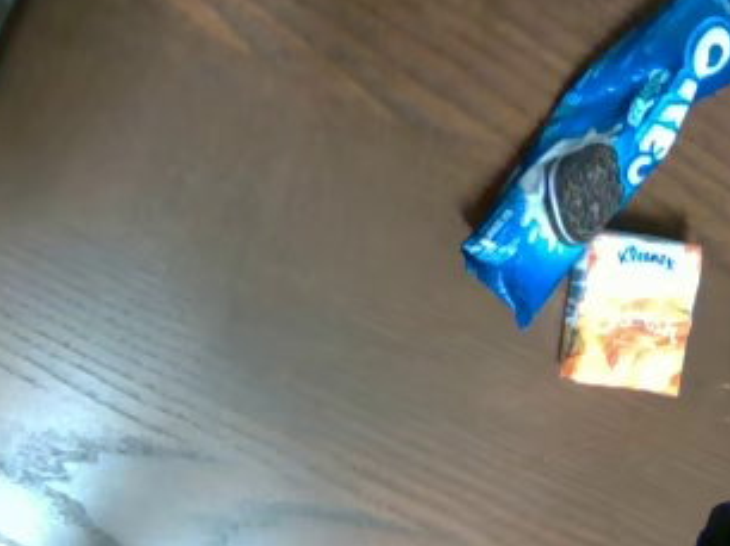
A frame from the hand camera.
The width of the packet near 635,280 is 5.8 cm.
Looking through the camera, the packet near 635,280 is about 35.8 cm away.
